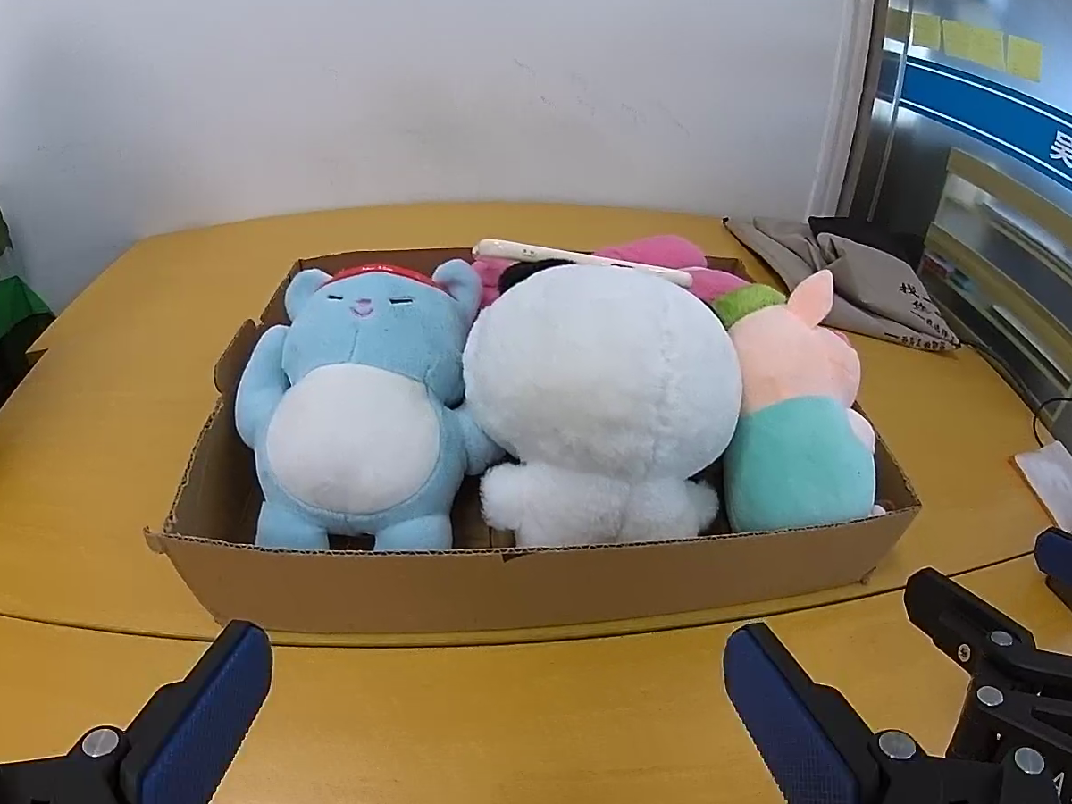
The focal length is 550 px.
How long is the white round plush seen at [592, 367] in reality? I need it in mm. Looks like 155 millimeters.
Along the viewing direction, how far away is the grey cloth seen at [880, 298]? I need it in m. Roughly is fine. About 0.60 meters from the camera.
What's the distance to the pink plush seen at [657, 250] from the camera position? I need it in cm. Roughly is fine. Roughly 46 centimeters from the viewpoint.
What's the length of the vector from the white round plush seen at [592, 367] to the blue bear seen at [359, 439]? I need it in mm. It's about 124 millimeters.
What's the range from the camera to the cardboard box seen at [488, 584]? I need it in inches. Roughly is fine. It's 10 inches away.
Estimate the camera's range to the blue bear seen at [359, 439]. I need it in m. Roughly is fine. Approximately 0.28 meters.
